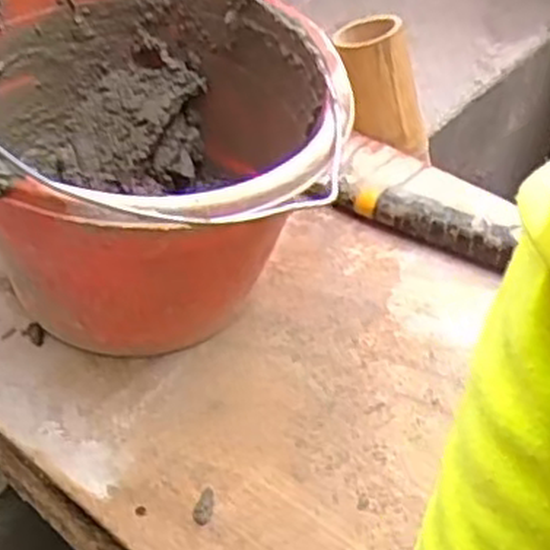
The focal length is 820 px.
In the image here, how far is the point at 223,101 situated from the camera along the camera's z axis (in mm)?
557

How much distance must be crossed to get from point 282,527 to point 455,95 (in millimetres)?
554

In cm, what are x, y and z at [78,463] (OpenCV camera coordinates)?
(-10.8, 10.3, 44.5)

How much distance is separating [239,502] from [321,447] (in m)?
0.057

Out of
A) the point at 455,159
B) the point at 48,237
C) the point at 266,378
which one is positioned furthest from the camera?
the point at 455,159

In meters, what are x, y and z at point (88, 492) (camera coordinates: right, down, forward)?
(-0.100, 0.117, 0.435)

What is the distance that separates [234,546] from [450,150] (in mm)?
553

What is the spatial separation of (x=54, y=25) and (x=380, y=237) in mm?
266

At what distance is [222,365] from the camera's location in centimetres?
49.8

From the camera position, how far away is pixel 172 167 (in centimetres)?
57.0

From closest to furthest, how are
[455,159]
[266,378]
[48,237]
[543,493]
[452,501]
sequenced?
[543,493] → [452,501] → [48,237] → [266,378] → [455,159]

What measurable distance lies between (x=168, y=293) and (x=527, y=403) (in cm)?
26.1

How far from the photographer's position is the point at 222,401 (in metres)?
0.479

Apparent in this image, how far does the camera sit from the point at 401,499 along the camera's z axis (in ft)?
1.436

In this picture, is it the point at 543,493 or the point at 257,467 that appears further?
the point at 257,467

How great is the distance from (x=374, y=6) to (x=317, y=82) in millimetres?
616

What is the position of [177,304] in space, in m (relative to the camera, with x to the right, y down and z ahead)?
(-0.054, 0.016, 0.449)

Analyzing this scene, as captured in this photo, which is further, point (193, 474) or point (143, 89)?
point (143, 89)

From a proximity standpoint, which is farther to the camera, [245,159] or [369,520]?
[245,159]

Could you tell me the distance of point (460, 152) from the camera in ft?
2.872

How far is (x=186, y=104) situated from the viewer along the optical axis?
0.567m

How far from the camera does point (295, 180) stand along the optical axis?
38.9 centimetres

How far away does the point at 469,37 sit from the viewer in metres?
0.922
